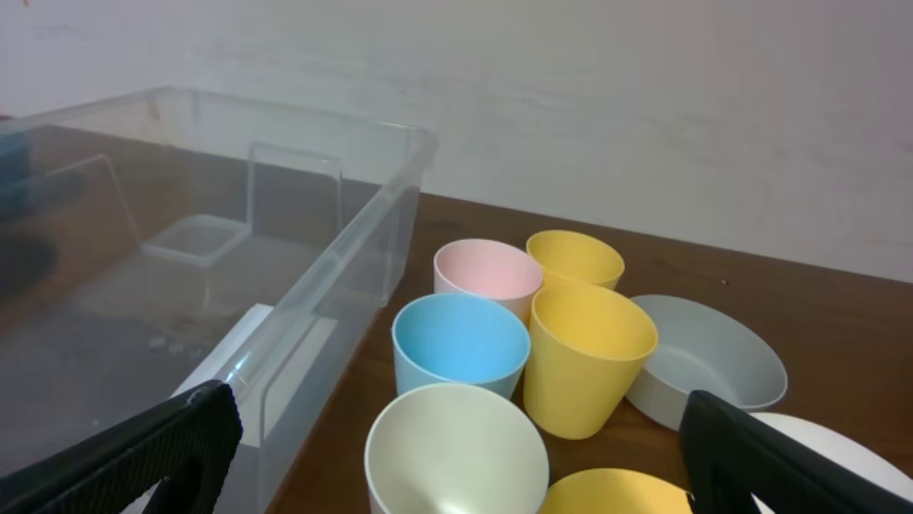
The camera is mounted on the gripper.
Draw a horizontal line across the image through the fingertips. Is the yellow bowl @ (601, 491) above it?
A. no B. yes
A
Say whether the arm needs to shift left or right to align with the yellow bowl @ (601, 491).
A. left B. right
B
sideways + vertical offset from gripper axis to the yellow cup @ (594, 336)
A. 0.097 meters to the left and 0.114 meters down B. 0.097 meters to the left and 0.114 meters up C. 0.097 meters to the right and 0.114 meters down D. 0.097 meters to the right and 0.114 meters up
C
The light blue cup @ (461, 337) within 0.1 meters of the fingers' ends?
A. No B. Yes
A
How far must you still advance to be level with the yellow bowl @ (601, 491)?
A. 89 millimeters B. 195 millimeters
A
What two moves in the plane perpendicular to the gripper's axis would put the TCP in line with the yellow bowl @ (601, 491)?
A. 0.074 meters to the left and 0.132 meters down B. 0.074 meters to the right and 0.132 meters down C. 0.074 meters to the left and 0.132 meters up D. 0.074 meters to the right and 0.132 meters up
B
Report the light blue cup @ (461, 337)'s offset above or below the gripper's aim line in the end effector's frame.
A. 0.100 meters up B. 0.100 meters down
B
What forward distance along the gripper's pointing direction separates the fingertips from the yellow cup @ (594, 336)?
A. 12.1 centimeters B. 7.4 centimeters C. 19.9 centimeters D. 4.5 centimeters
C
